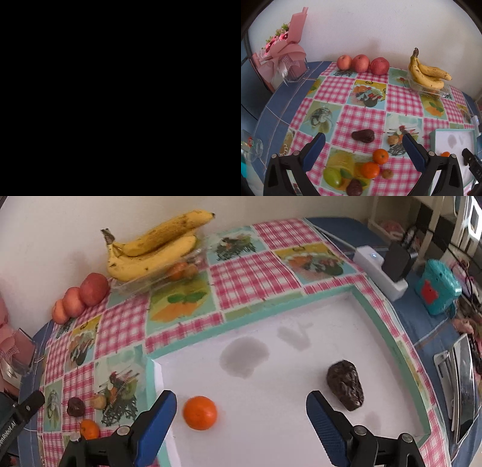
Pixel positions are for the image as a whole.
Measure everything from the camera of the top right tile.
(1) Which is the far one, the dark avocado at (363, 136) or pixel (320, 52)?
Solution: pixel (320, 52)
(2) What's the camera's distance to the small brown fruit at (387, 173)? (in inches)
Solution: 6.1
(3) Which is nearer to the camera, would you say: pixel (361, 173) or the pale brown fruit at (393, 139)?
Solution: pixel (361, 173)
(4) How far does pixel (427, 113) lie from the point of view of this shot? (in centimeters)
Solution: 24.9
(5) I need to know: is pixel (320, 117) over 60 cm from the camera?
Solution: no
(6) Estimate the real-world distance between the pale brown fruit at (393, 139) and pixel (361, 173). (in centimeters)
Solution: 10.5
